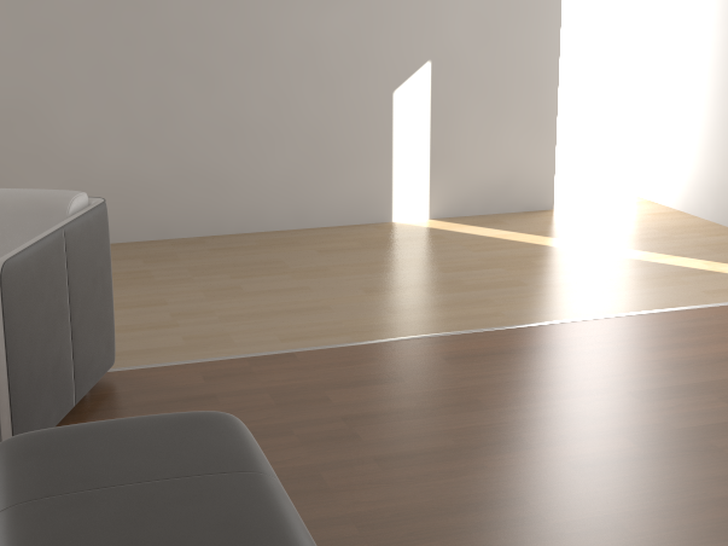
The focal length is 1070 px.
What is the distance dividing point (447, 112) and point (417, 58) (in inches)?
14.7

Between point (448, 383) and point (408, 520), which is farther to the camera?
point (448, 383)

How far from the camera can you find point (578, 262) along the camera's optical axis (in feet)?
17.9

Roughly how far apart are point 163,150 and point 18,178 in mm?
780

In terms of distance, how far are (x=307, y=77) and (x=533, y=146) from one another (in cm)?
148

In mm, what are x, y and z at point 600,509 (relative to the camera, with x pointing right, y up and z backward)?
(641, -639, -2976)

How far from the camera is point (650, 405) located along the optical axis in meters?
3.68

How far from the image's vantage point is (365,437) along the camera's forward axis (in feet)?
11.2

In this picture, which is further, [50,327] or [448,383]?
[448,383]

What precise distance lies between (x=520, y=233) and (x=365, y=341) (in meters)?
2.02

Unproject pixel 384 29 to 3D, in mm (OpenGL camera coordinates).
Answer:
(116, 1374, -6004)

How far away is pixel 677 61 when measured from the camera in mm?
6480

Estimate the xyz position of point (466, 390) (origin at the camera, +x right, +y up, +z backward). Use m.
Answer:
(0.36, -0.41, -3.79)

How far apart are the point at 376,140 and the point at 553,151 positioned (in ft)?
3.77

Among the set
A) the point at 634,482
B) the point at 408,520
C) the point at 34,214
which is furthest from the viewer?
the point at 34,214

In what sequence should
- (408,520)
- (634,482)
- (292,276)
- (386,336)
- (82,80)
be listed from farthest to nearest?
(82,80) > (292,276) > (386,336) > (634,482) > (408,520)

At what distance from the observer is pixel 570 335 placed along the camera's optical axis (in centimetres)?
437

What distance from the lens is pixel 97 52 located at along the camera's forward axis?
5.53m

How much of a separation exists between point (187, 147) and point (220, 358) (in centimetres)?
205

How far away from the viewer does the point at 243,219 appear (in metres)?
6.02

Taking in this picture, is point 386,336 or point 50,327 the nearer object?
point 50,327

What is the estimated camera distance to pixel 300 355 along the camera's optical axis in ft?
13.5

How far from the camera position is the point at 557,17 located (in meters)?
6.33
